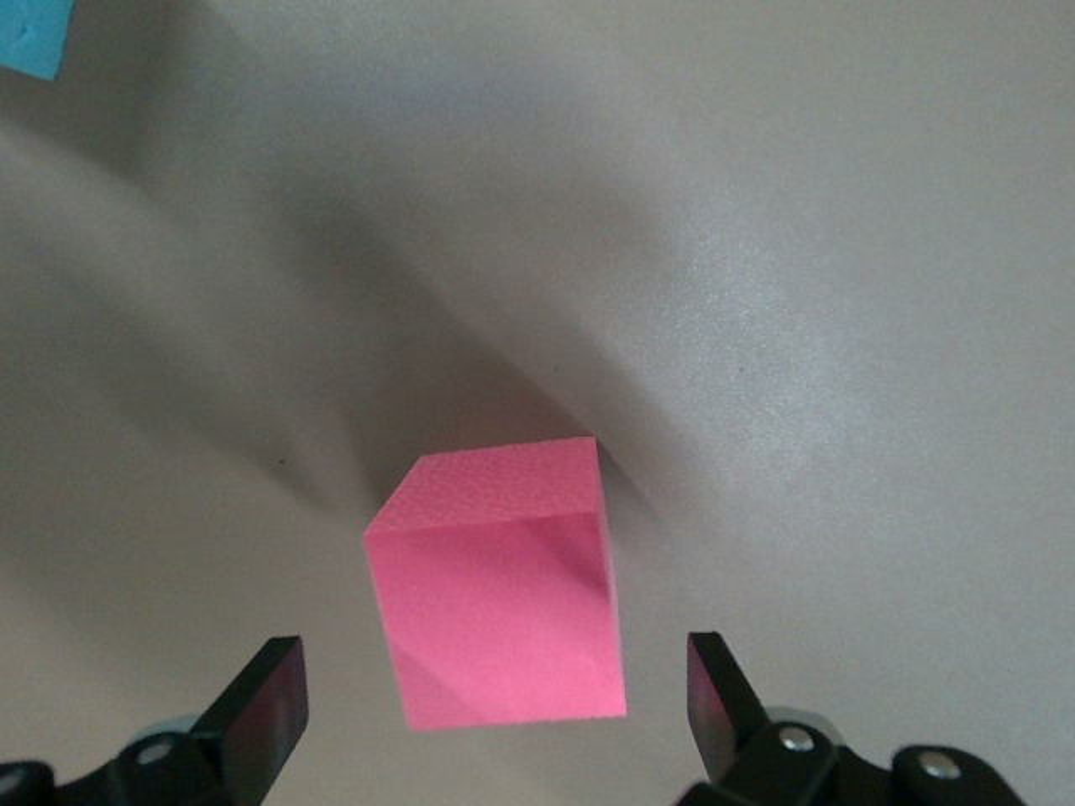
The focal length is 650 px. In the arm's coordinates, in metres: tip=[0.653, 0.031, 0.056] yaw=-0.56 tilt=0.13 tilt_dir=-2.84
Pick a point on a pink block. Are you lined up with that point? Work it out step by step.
Pink block: pixel (487, 549)
Spot straight below the gripper: (498, 642)
Offset right in the picture ≈ -0.001 m
Offset up in the picture ≈ 0.028 m
Picture right, in the arm's axes = (cos(yaw), sin(yaw)) = (cos(-0.56), sin(-0.56)) = (0.847, -0.531)
Picture up, in the arm's axes = (-sin(yaw), cos(yaw)) = (0.531, 0.847)
Move = offset right × picture right + offset up × picture up = -0.001 × (0.847, -0.531) + 0.028 × (0.531, 0.847) = (0.014, 0.024) m
Target = tip + move = (0.653, 0.031) + (0.014, 0.024) = (0.667, 0.055) m
Distance to move = √(0.014² + 0.024²) = 0.028 m
Lined up (within 0.02 m)? 0.028 ≥ 0.02, so no
